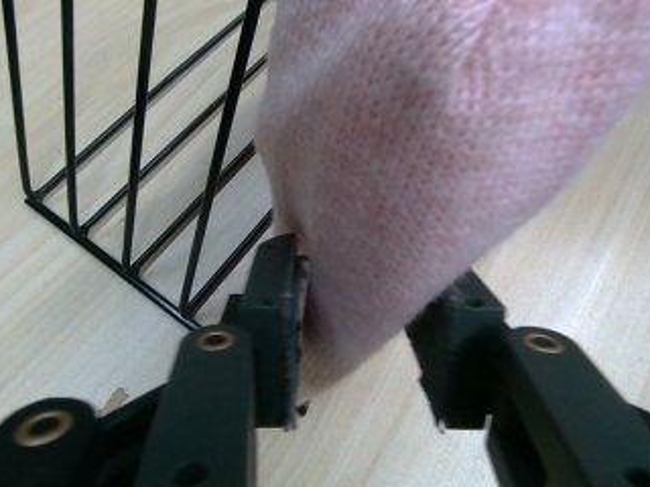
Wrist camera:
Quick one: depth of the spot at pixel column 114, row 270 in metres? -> 0.198 m
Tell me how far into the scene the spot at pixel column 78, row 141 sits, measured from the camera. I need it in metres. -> 0.226 m
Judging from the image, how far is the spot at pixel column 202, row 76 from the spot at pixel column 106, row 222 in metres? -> 0.101 m
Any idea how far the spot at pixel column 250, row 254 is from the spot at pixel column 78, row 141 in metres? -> 0.112 m
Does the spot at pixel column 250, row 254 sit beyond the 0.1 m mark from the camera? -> yes
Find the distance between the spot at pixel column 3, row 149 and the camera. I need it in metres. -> 0.220 m
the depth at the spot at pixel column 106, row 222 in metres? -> 0.210 m
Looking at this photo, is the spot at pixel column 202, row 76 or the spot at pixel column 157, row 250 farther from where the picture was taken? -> the spot at pixel column 202, row 76
